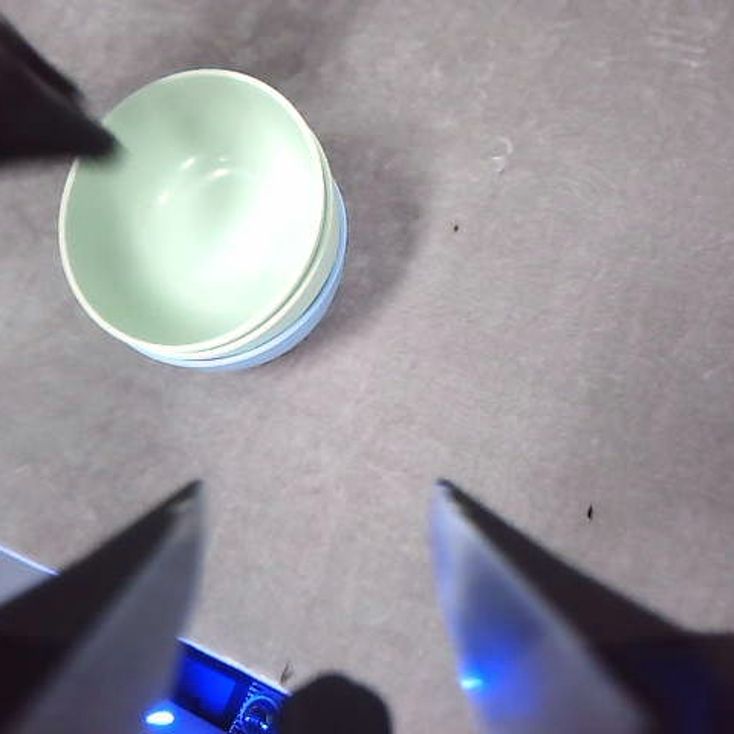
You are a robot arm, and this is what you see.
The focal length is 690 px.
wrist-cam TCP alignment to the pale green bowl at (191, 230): 72 millimetres left and 3 millimetres up.
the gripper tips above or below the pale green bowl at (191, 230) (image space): Below.
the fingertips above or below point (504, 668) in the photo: Above.
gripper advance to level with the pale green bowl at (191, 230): 273 millimetres.
